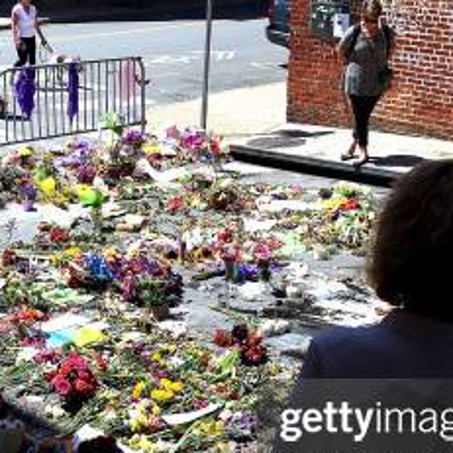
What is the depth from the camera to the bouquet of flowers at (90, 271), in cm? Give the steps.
Edges: (68, 271), (114, 271)
Actual span across the line of sight ≈ 35.2 cm
Apparent span = 114 − 68 = 46 px
Focal length ≈ 950 px
Distance from the camera = focal length × actual span ÷ apparent span = 950 × 35.2 ÷ 46 = 727.0 cm
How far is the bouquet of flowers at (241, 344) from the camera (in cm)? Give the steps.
Edges: (220, 329), (263, 364)
Actual span across the line of sight ≈ 34.8 cm
Apparent span = √((263 − 220)² + (364 − 329)²) = 55 px
Distance from the camera = focal length × actual span ÷ apparent span = 950 × 34.8 ÷ 55 = 601.1 cm
